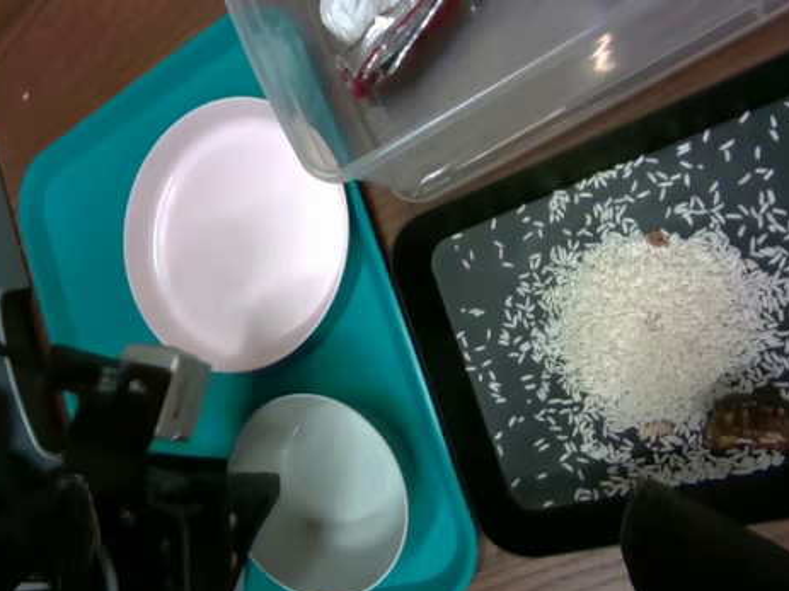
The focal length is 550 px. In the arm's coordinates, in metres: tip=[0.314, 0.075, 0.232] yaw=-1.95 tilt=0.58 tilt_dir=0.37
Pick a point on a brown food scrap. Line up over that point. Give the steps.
Brown food scrap: at (757, 419)
Spot straight below the gripper: (528, 359)
Gap right in the image ~ 0.105 m
Gap up in the image ~ -0.021 m
Image right, in the arm's axes = (cos(yaw), sin(yaw)) = (cos(-1.95), sin(-1.95)) = (-0.370, -0.929)
Image up, in the arm's axes = (-sin(yaw), cos(yaw)) = (0.929, -0.370)
Move = gap right * image right + gap up * image up = 0.105 * (-0.370, -0.929) + (-0.021) * (0.929, -0.370) = (-0.058, -0.090) m
New position = tip + move = (0.314, 0.075) + (-0.058, -0.090) = (0.256, -0.015) m
Length of the move = sqrt((-0.058)**2 + (-0.090)**2) = 0.107 m
Lined up to begin with (within 0.02 m)? 0.107 >= 0.02, so no
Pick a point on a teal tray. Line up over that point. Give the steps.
Teal tray: at (355, 363)
Spot straight below the gripper: (528, 359)
Gap right in the image ~ -0.108 m
Gap up in the image ~ -0.009 m
Image right, in the arm's axes = (cos(yaw), sin(yaw)) = (cos(-1.95), sin(-1.95)) = (-0.370, -0.929)
Image up, in the arm's axes = (-sin(yaw), cos(yaw)) = (0.929, -0.370)
Move = gap right * image right + gap up * image up = -0.108 * (-0.370, -0.929) + (-0.009) * (0.929, -0.370) = (0.032, 0.104) m
New position = tip + move = (0.314, 0.075) + (0.032, 0.104) = (0.346, 0.179) m
Length of the move = sqrt(0.032**2 + 0.104**2) = 0.109 m
Lined up to begin with (within 0.02 m)? 0.109 >= 0.02, so no
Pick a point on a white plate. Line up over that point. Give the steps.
White plate: at (237, 223)
Spot straight below the gripper: (528, 359)
Gap right in the image ~ -0.200 m
Gap up in the image ~ 0.085 m
Image right, in the arm's axes = (cos(yaw), sin(yaw)) = (cos(-1.95), sin(-1.95)) = (-0.370, -0.929)
Image up, in the arm's axes = (-sin(yaw), cos(yaw)) = (0.929, -0.370)
Move = gap right * image right + gap up * image up = -0.200 * (-0.370, -0.929) + 0.085 * (0.929, -0.370) = (0.153, 0.154) m
New position = tip + move = (0.314, 0.075) + (0.153, 0.154) = (0.467, 0.229) m
Length of the move = sqrt(0.153**2 + 0.154**2) = 0.217 m
Lined up to begin with (within 0.02 m)? 0.217 >= 0.02, so no
